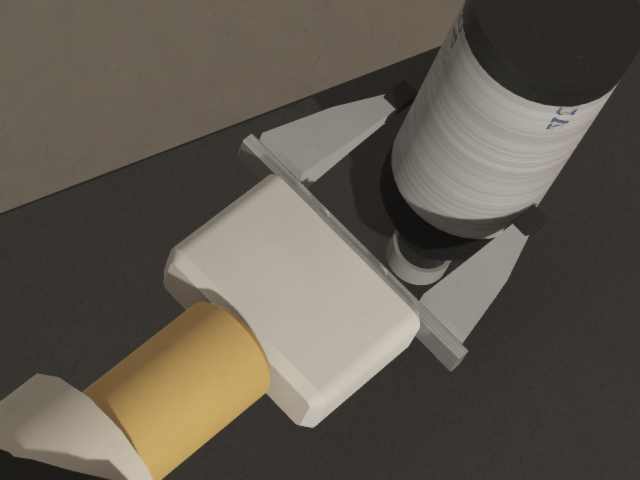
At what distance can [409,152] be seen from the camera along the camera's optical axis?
84.1 centimetres

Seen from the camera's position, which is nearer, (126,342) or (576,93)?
(576,93)

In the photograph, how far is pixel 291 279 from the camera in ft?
2.580

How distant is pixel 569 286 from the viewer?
0.963 metres

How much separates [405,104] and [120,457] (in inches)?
8.82

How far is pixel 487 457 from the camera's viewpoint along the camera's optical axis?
942mm

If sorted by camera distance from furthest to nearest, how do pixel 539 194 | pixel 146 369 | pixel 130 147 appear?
pixel 130 147
pixel 539 194
pixel 146 369

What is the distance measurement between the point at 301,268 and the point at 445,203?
0.269 ft

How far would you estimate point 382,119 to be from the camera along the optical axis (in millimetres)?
847

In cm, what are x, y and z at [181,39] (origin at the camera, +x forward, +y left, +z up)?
(182.0, 12.7, 18.4)

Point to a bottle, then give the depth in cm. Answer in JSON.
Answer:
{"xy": [498, 122], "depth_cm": 78.0}

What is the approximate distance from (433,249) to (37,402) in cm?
22.0

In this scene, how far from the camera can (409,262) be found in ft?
3.040

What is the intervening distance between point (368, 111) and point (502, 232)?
3.04 inches

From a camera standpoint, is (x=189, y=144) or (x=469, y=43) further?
(x=189, y=144)

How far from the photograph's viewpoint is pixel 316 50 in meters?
1.810

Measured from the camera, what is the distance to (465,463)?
942 millimetres

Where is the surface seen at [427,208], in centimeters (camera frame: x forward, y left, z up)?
(84.8, -4.6, 1.3)
